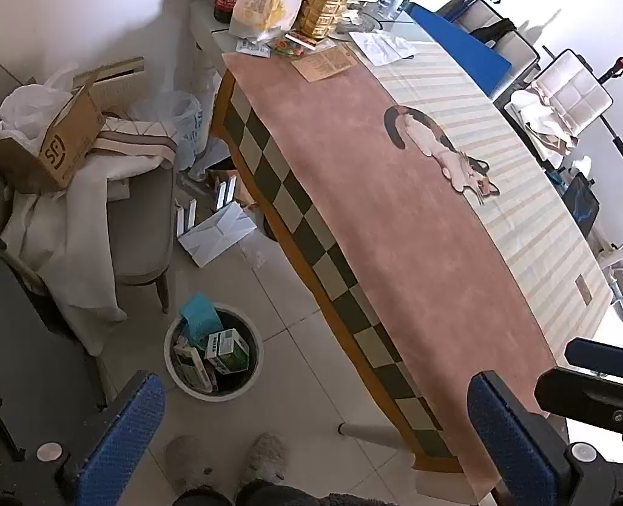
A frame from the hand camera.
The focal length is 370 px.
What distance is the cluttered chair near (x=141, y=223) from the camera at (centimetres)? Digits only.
76.6
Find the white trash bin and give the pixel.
(x=172, y=360)
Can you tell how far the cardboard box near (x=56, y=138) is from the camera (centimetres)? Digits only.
54.1
